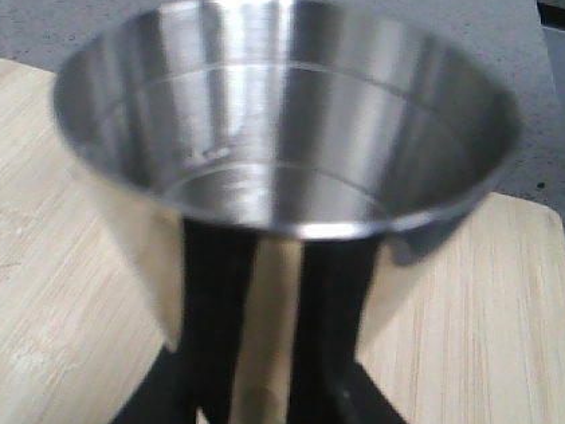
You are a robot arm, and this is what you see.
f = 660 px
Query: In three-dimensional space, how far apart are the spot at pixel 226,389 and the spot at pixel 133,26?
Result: Approximately 0.055 metres
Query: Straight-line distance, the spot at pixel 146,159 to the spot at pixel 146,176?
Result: Approximately 0.003 metres
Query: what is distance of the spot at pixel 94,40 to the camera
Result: Approximately 0.092 metres
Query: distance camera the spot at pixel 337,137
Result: Approximately 0.116 metres
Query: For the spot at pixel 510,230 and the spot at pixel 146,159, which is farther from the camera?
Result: The spot at pixel 510,230
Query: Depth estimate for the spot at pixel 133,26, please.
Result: Approximately 0.099 metres
